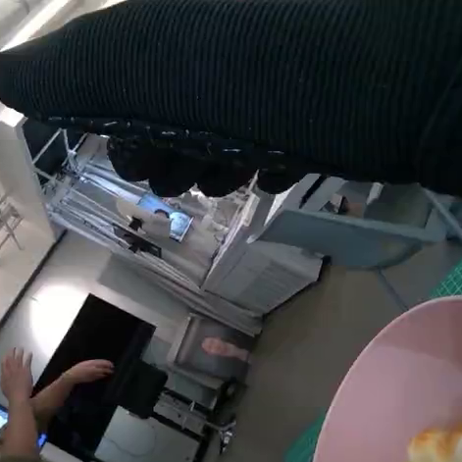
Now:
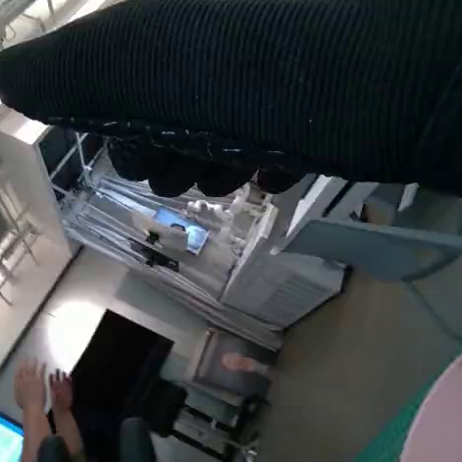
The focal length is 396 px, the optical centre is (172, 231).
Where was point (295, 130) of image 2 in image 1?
on the gripper
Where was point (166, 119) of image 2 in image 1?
on the gripper
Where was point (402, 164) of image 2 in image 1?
on the gripper
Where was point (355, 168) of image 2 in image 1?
on the gripper
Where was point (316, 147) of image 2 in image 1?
on the gripper
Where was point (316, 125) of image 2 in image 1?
on the gripper
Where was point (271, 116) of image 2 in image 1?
on the gripper
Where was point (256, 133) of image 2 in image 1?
on the gripper
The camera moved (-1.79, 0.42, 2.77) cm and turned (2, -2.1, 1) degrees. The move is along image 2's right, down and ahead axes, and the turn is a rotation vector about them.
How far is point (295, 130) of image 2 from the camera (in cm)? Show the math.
Same point in image 1: it moves with the camera, so can't triangulate
Estimated depth ≈ 6.7 cm
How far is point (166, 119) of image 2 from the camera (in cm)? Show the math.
Same point in image 1: it moves with the camera, so can't triangulate
Estimated depth ≈ 7.6 cm
